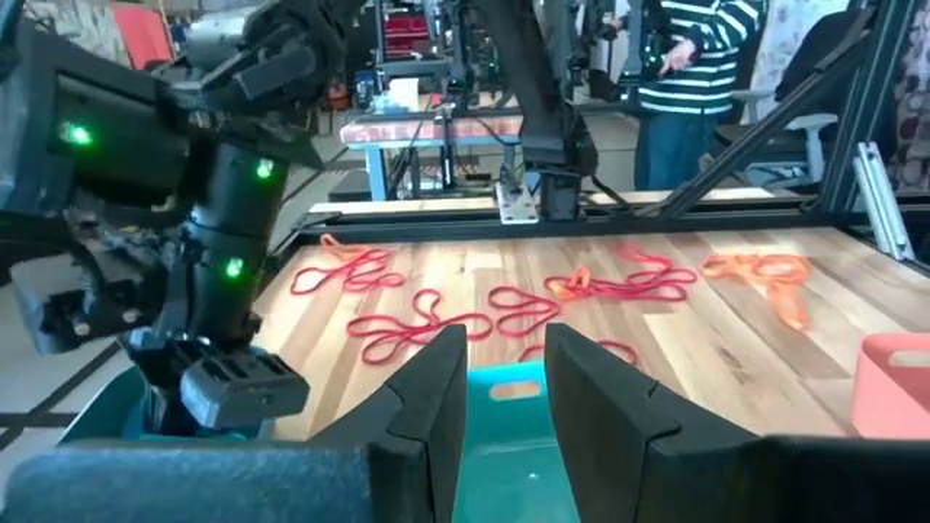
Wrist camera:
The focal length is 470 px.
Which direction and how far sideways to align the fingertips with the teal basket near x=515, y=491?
18 millimetres right or so.
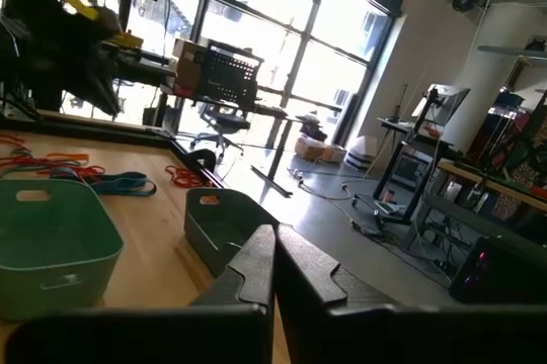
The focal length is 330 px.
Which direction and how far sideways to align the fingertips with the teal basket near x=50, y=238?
227 millimetres left or so.
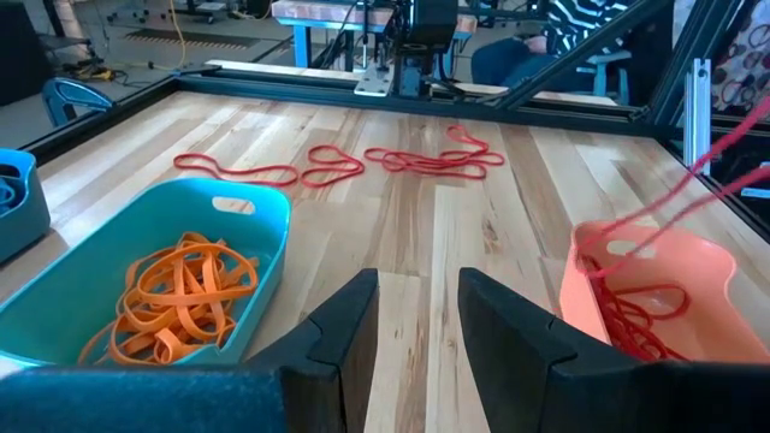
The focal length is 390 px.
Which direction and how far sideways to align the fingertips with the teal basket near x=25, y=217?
279 millimetres left or so.
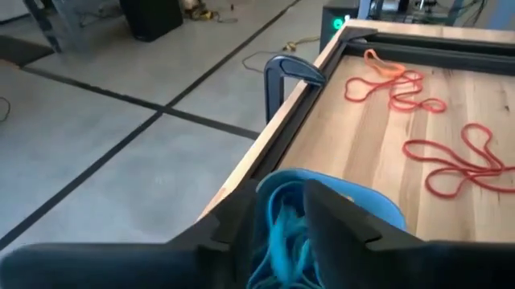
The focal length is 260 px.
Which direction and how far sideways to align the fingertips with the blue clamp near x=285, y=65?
27 millimetres right or so.
